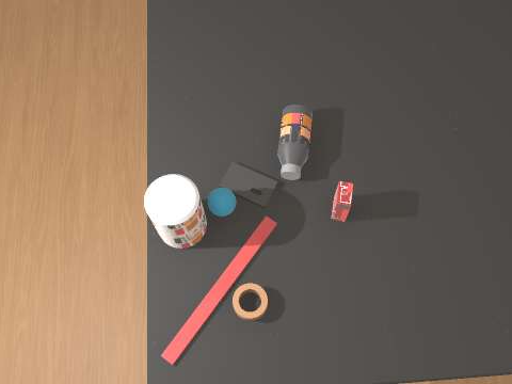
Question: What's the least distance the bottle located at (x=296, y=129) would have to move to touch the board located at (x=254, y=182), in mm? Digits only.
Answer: 9

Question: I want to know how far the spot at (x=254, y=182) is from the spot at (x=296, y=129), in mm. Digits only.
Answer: 103

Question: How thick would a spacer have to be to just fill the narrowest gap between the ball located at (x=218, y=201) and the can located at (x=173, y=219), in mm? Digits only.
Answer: 9

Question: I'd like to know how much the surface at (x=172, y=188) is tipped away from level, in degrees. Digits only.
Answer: 0

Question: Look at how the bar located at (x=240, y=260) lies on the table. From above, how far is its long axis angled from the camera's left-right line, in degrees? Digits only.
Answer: 54

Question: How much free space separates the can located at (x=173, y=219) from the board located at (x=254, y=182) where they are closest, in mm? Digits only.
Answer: 44

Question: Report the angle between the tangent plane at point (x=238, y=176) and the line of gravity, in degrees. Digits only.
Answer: 90

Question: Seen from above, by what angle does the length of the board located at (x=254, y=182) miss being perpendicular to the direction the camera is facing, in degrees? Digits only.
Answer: 26

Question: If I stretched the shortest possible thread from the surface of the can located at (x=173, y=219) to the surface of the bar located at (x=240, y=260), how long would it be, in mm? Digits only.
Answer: 58

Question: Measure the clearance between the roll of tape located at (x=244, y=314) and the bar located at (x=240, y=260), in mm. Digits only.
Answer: 12

